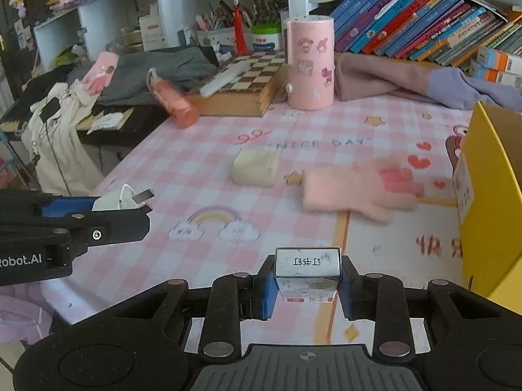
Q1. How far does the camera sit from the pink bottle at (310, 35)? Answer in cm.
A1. 42.7 centimeters

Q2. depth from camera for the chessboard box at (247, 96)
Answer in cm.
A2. 48.3 centimeters

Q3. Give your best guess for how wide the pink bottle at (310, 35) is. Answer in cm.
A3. 7.7 centimeters

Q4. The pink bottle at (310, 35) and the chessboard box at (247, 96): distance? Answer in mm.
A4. 147 millimeters

